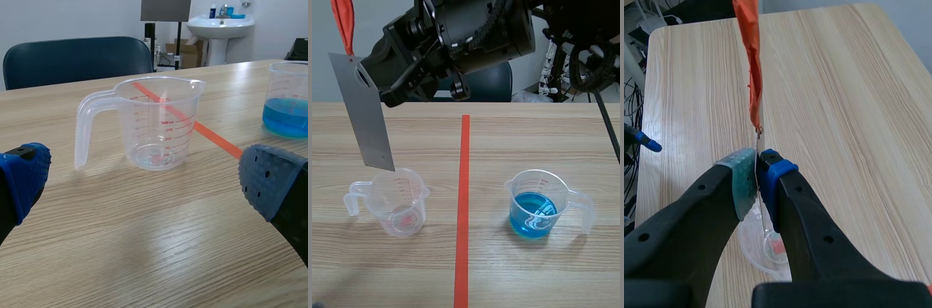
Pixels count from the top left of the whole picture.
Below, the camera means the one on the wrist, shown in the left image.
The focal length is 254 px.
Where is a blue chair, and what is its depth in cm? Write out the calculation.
Position in the image: (74, 62)
Opposite edges: (2, 68), (150, 50)
Apparent span = sqrt((150 - 2)^2 + (68 - 50)^2) = 149 px
Real span: about 42.4 cm
Depth = focal length * real span / apparent span = 254 * 42.4 / 149 = 72.3 cm
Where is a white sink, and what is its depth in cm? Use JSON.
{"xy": [219, 24], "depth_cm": 171.2}
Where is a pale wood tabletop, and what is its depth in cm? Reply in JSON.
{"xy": [106, 257], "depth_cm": 19.3}
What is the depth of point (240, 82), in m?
0.59
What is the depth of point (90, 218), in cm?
22.7
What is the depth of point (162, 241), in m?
0.20
